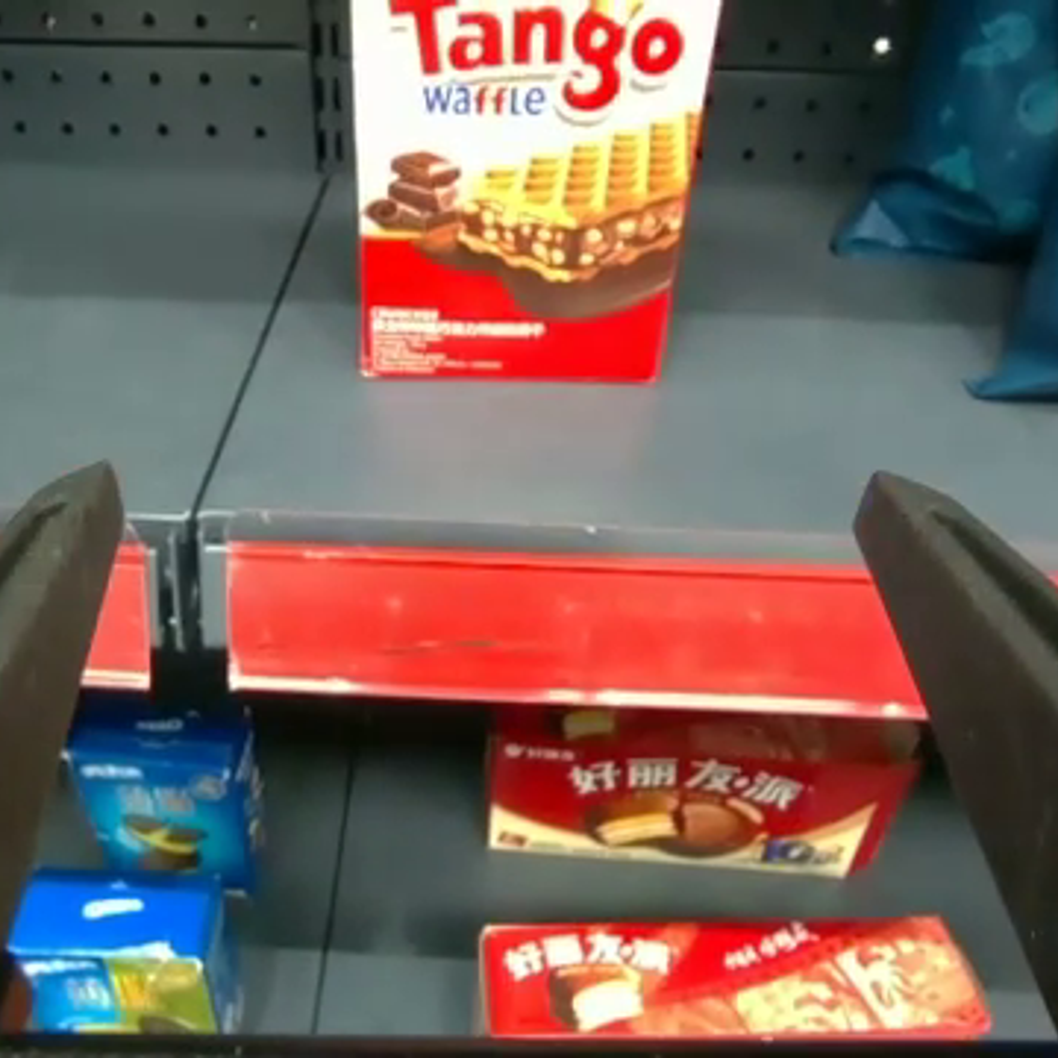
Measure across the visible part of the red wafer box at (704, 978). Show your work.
Actual size ≈ 25.8 cm
Endpoints: (483, 978), (974, 978)
Size in the image = 974 - 483 = 491 px
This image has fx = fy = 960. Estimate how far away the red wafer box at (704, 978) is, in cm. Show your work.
Depth = focal length × actual size / size in the image = 960 × 25.8 / 491 = 50.4 cm
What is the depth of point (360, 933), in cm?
63.3
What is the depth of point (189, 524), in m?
0.273
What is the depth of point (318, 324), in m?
0.370
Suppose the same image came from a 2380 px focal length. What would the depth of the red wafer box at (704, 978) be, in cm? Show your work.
Depth = focal length × actual size / size in the image = 2380 × 25.8 / 491 = 125.1 cm
